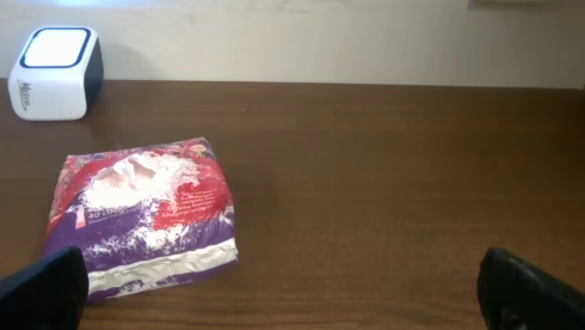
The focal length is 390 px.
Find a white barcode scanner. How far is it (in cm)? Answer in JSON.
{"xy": [56, 74], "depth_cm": 47.3}
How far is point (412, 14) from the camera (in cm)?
59.0
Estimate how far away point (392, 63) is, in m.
0.63
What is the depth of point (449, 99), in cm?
60.7
